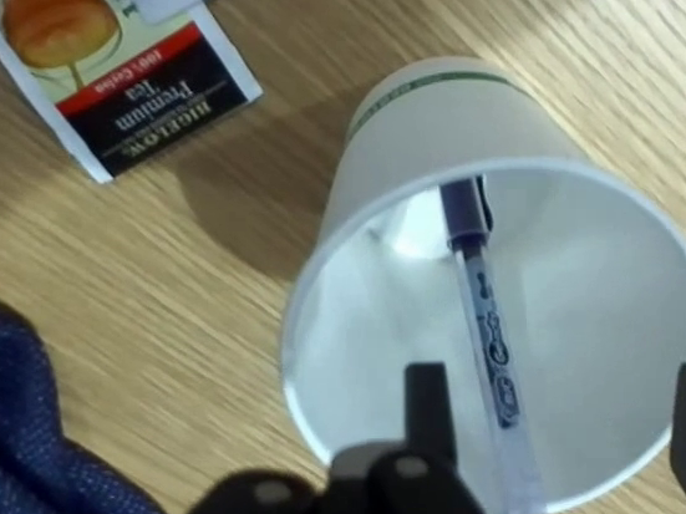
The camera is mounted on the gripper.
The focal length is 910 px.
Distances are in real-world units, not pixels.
Query: The point at (666,163) is how far from the point at (463,23)?
Result: 77 millimetres
Query: distance from camera to the point at (279,100)?
Result: 266 millimetres
Query: Roughly how far is the point at (218,432) from the point at (163,143) in the actual scene?
Result: 109 millimetres
